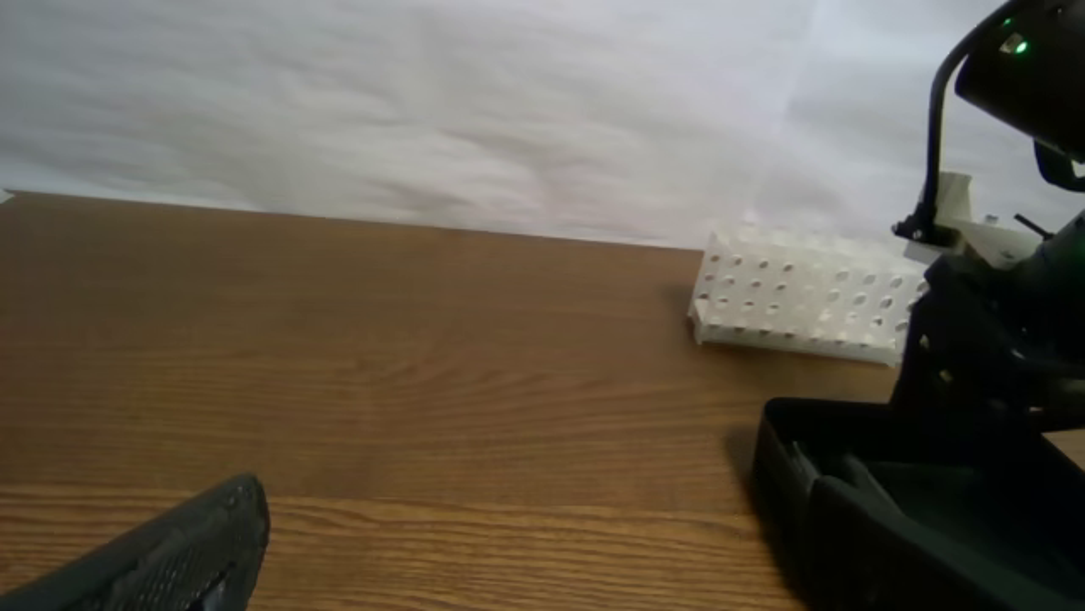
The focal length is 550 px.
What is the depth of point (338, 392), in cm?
37.2
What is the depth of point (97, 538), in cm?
26.5
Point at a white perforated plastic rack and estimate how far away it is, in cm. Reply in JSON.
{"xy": [804, 294], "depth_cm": 47.2}
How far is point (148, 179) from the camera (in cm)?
60.4
